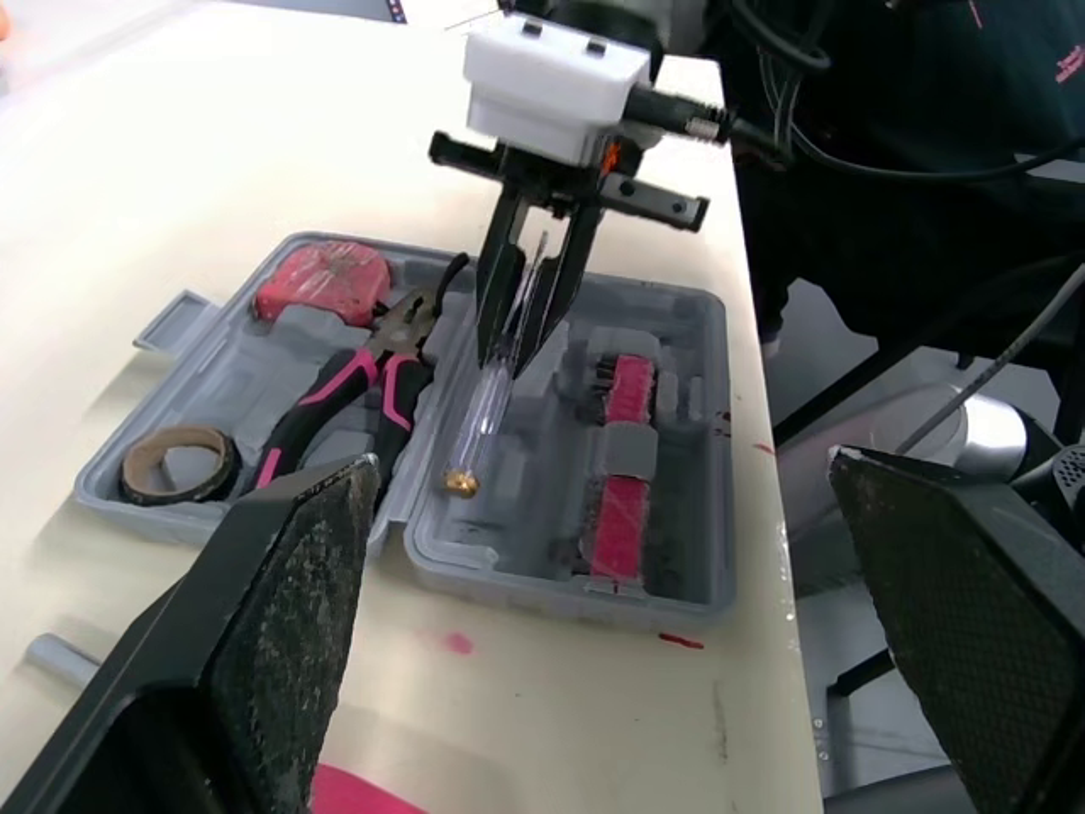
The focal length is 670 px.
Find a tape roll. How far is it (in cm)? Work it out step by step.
Location: (144, 457)
Edges: (121, 470), (239, 459)
Span in the image = sqrt((239 - 121)^2 + (470 - 459)^2) = 119 px
Physical span ≈ 4.2 cm
Depth = focal length * physical span / span in the image = 670 * 4.2 / 119 = 23.6 cm
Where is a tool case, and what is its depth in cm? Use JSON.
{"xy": [499, 546], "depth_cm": 24.5}
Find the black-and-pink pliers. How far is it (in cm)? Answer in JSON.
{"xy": [390, 356], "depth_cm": 30.7}
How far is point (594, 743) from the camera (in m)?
0.21
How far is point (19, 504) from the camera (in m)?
0.25
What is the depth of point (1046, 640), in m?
0.06
